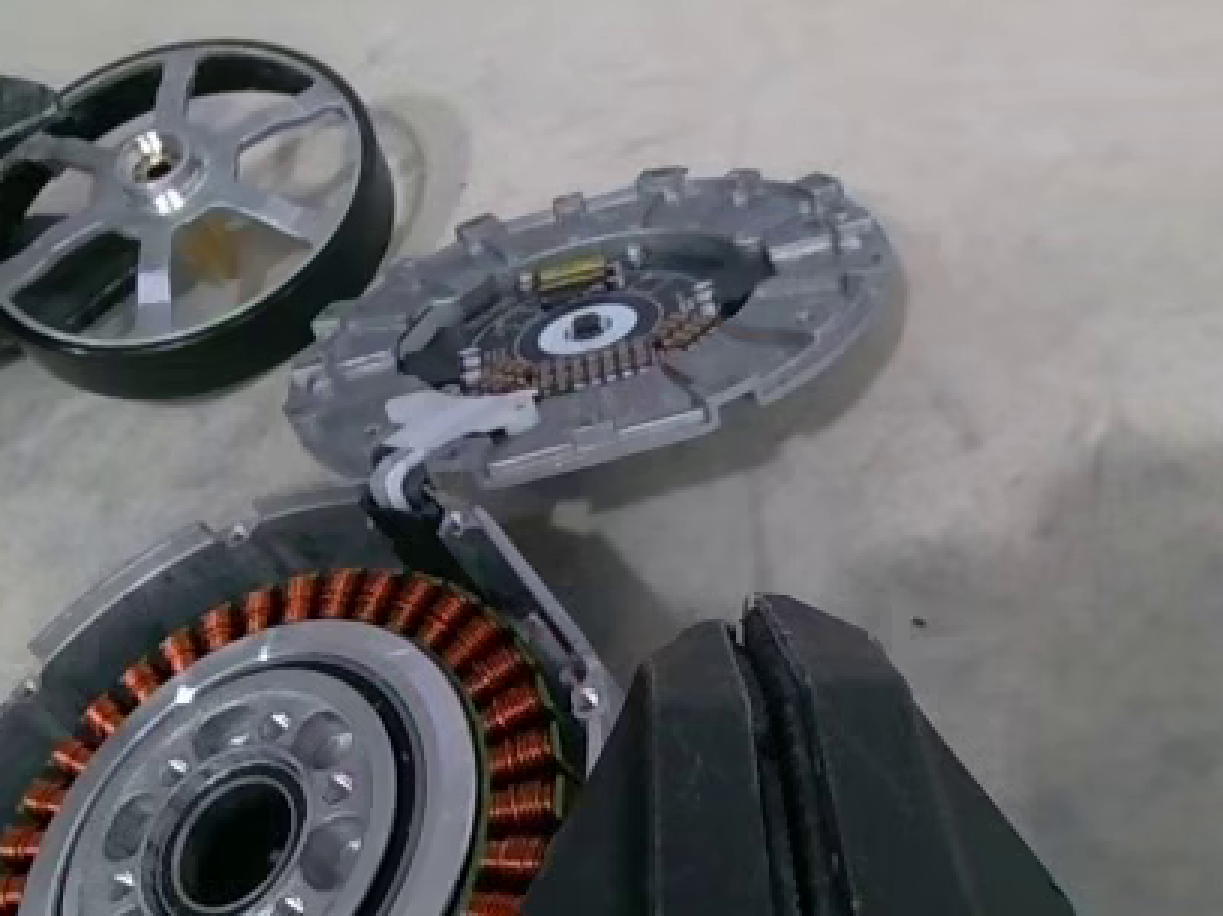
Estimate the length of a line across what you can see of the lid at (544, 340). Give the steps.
Actual size ≈ 8.6 cm
Opposite edges: (289, 410), (887, 247)
Apparent size = √((887 - 289)² + (410 - 247)²) = 620 px
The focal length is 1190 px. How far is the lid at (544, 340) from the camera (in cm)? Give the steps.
Distance from the camera = focal length × actual size / apparent size = 1190 × 8.6 / 620 = 16.5 cm
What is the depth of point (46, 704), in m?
0.15
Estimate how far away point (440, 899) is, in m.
0.12
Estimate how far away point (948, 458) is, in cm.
15.4
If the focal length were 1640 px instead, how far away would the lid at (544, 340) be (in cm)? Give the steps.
Distance from the camera = focal length × actual size / apparent size = 1640 × 8.6 / 620 = 22.7 cm
